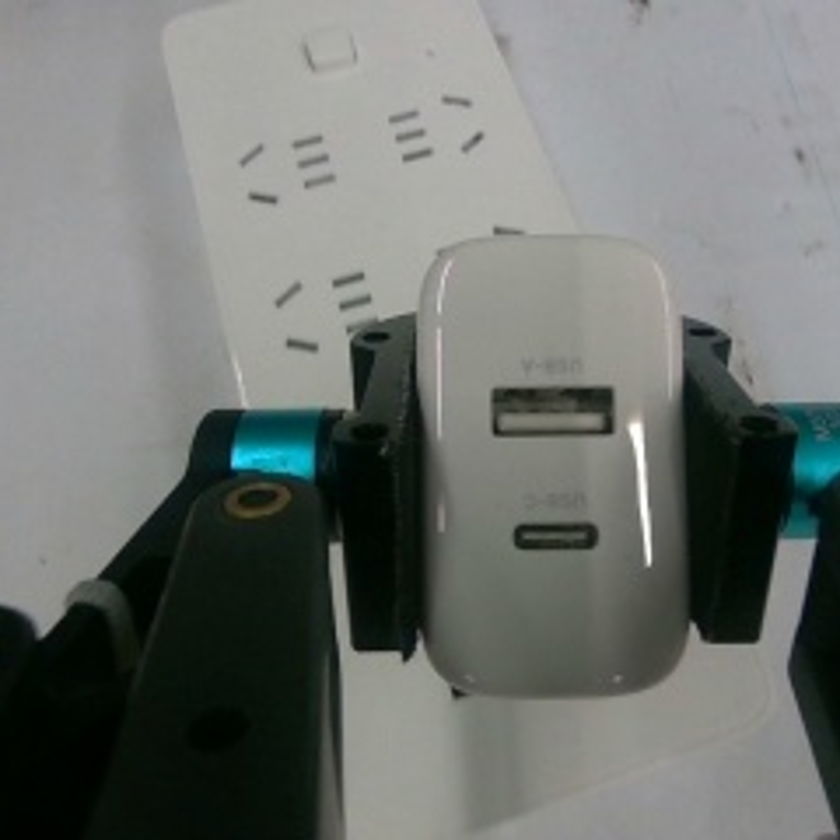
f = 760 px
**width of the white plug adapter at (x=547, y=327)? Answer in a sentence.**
In reality, the white plug adapter at (x=547, y=327) is 33 mm wide.

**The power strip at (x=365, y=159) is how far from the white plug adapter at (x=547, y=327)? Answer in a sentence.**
The distance of the white plug adapter at (x=547, y=327) from the power strip at (x=365, y=159) is about 108 mm.

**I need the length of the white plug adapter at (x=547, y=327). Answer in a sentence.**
The maximum extent of the white plug adapter at (x=547, y=327) is roughly 60 mm.

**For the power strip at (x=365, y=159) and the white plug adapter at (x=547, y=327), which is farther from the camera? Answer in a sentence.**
Comparing the white plug adapter at (x=547, y=327) and the power strip at (x=365, y=159), the more distant object is the power strip.

